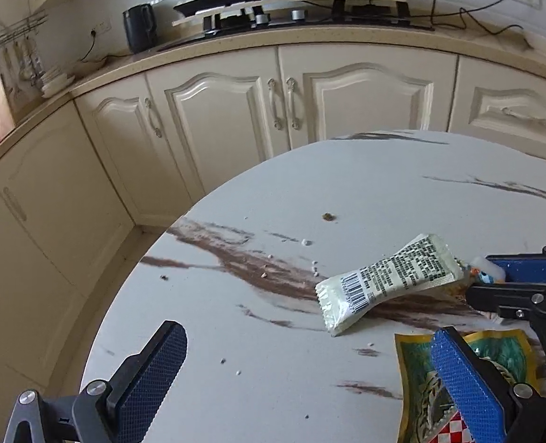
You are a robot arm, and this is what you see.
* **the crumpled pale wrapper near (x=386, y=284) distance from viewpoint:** 157 millimeters
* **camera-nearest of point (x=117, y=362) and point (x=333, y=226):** point (x=117, y=362)
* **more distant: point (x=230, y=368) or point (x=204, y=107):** point (x=204, y=107)
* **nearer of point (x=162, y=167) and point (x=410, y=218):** point (x=410, y=218)
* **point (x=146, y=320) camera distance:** 194 millimeters
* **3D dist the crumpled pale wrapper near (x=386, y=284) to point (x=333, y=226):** 81 millimeters
